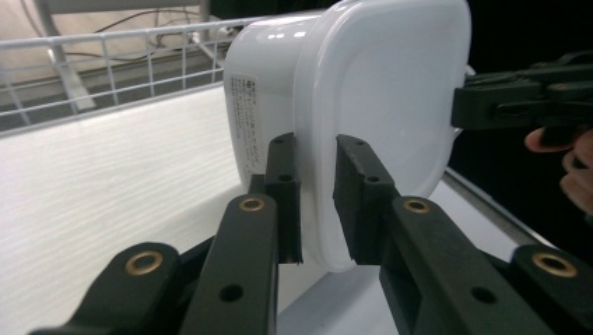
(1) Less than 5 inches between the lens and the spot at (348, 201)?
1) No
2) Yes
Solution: 2)
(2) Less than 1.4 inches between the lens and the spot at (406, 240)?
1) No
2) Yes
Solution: 1)
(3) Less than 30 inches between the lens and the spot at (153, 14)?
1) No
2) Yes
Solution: 1)
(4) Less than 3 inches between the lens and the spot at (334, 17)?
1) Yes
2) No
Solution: 2)
